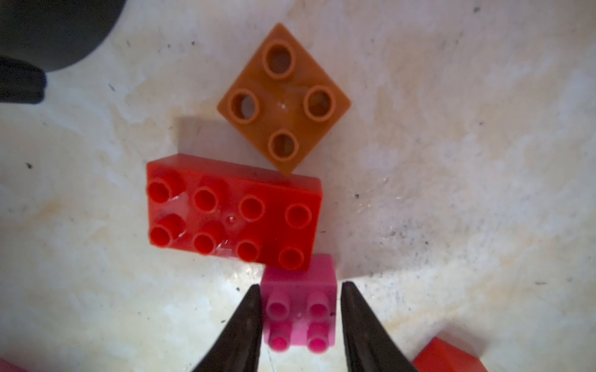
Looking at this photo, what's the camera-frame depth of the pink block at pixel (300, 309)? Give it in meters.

0.085

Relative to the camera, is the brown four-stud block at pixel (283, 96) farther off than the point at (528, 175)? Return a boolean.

False

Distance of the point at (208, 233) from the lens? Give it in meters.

0.076

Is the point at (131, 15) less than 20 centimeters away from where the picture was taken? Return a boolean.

True

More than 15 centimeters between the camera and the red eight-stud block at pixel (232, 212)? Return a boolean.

False

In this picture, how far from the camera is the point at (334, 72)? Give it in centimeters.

8.1

